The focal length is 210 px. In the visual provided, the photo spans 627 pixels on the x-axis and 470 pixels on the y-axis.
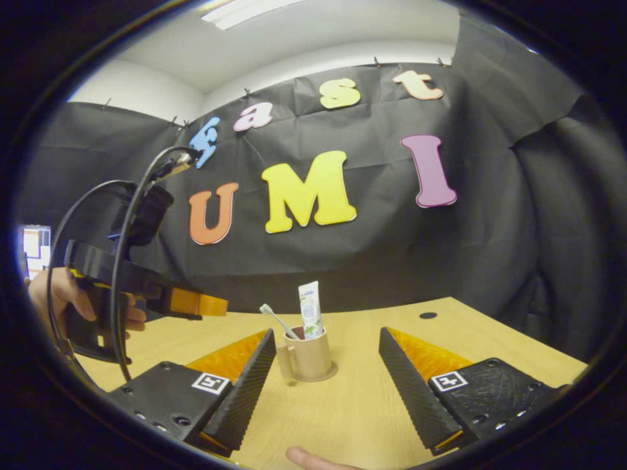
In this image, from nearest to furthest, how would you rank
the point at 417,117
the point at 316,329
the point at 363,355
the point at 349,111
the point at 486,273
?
the point at 316,329 < the point at 363,355 < the point at 486,273 < the point at 417,117 < the point at 349,111

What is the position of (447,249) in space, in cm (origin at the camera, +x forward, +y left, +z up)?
(57.1, -42.4, -5.2)

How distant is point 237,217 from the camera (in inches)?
34.87

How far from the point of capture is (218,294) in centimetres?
84.6

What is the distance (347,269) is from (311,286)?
1.090ft

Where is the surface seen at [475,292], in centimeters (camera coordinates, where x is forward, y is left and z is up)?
(53.0, -54.4, -22.2)

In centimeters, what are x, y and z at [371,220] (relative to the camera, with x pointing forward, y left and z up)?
(65.7, -18.8, 5.4)

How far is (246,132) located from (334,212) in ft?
2.38

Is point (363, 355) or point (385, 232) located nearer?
point (363, 355)

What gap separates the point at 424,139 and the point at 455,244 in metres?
0.42

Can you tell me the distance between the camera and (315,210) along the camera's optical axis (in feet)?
2.48

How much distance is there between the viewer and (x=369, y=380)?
10.26 inches

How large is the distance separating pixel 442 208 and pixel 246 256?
0.75 m

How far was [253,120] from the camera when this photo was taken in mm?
954

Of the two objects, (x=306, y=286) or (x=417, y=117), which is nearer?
(x=306, y=286)

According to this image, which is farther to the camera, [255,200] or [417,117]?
[255,200]

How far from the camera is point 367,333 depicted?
0.47 metres

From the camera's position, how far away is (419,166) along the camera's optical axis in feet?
1.91

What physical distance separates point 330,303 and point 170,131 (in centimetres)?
173.7

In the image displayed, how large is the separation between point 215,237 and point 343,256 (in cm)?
61.1

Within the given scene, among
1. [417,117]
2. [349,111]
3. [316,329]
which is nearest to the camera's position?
[316,329]

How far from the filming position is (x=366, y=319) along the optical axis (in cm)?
57.6

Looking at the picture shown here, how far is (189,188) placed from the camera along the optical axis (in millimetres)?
1043
